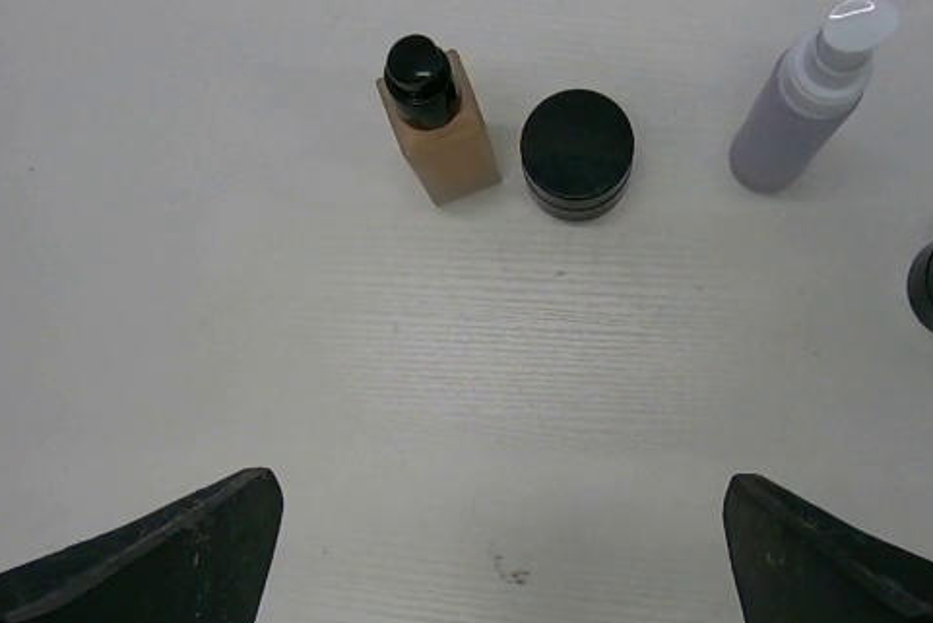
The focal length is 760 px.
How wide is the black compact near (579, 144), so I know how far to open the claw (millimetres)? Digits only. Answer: 43
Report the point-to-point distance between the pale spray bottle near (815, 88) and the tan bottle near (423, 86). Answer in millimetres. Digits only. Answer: 123
